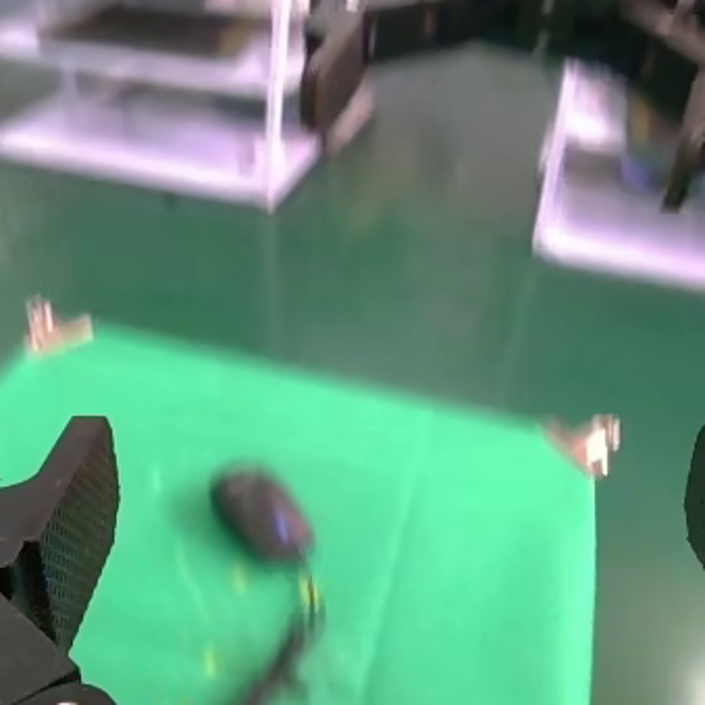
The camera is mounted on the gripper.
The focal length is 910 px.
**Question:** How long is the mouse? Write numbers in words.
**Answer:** Ninety-four millimetres.

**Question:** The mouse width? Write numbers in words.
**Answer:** Fifty-four millimetres.

